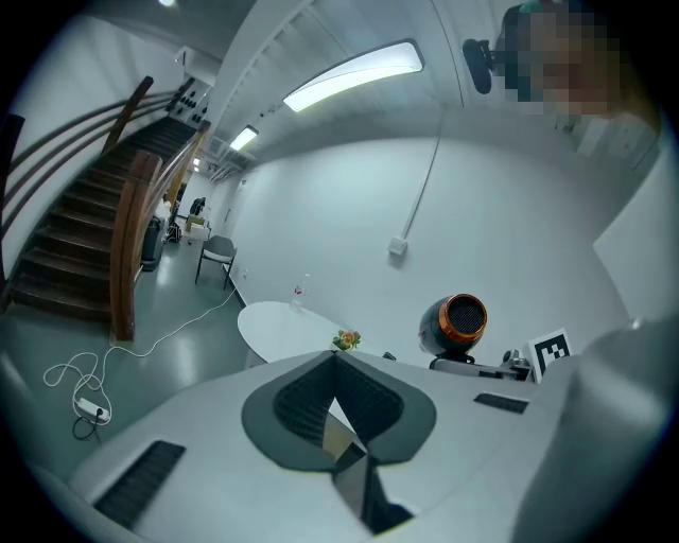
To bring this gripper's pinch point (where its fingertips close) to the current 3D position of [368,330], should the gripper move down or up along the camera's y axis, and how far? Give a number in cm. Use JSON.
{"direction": "down", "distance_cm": 29.6}

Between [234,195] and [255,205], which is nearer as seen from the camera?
[255,205]

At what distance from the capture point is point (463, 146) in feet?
2.331

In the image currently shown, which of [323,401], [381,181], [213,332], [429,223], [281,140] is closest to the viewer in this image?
[323,401]

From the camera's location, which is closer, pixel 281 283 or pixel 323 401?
pixel 323 401

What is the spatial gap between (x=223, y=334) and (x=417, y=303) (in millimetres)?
1824

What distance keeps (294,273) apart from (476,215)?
1.379 meters

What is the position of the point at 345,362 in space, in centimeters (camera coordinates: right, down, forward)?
(0.4, 5.7, 9.3)

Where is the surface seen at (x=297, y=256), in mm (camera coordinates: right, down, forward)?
(-372, -140, 1428)

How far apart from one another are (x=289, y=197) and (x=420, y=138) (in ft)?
4.763

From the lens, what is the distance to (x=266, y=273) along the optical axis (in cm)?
171.7

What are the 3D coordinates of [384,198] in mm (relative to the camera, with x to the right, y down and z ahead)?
(308, -487, 997)

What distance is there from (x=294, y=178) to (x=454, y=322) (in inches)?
83.02

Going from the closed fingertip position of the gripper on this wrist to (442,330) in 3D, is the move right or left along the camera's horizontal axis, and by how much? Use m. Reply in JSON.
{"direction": "right", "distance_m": 0.122}

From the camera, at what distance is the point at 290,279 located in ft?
4.696

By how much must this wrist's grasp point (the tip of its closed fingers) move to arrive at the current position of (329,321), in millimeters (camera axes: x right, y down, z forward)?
(-65, 267, 878)

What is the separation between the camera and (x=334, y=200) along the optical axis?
1.268 metres

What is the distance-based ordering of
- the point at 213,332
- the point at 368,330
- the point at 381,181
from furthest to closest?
the point at 213,332 > the point at 381,181 > the point at 368,330

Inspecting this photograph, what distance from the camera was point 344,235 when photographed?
114.5cm

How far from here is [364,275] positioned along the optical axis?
39.14 inches

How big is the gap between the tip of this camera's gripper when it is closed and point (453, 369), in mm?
145

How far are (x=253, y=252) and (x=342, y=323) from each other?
1.682 m

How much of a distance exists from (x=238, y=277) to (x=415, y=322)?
2478mm

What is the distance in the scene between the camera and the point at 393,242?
87.5cm

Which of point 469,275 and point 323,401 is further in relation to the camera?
point 469,275

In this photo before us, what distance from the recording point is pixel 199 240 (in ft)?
13.027

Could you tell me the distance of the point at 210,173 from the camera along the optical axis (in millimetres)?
3857
